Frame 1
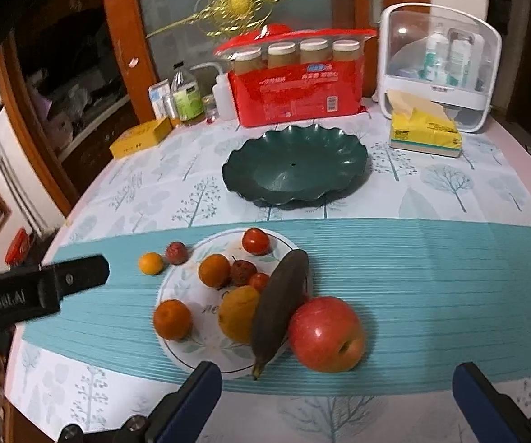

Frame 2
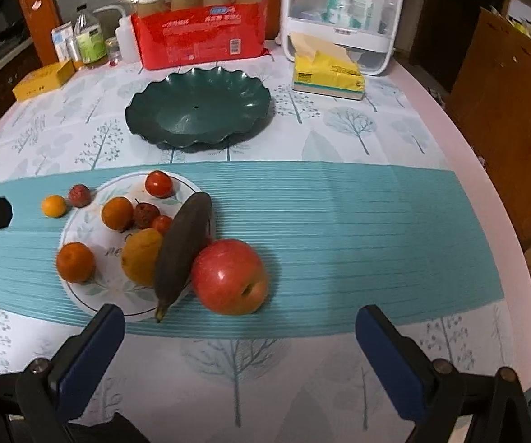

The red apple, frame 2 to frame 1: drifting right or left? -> right
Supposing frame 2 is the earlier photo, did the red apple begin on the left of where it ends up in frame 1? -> yes
